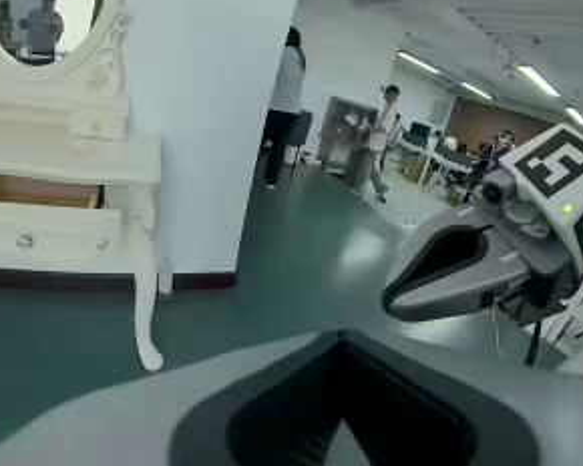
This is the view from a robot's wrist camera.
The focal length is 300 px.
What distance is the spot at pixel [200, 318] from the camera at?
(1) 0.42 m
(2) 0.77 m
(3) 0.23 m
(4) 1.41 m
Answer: (4)
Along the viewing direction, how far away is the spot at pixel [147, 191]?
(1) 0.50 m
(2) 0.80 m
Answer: (2)
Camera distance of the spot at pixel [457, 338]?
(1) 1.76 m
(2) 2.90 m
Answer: (1)
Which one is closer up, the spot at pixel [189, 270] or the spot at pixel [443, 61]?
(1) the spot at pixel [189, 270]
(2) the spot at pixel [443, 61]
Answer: (1)
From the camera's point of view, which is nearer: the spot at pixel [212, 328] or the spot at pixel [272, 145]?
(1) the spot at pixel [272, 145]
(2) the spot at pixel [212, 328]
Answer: (2)
